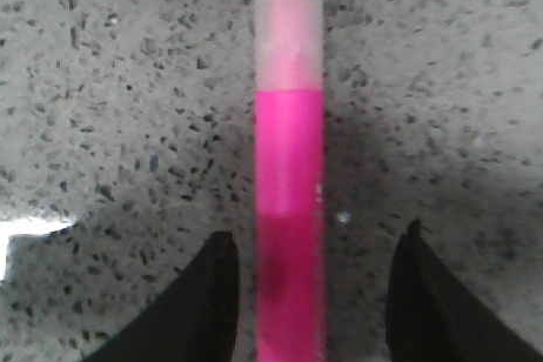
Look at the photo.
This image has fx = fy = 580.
Robot, how far are your fingertips from the magenta pen, in centimeters?
That's about 1.5cm.
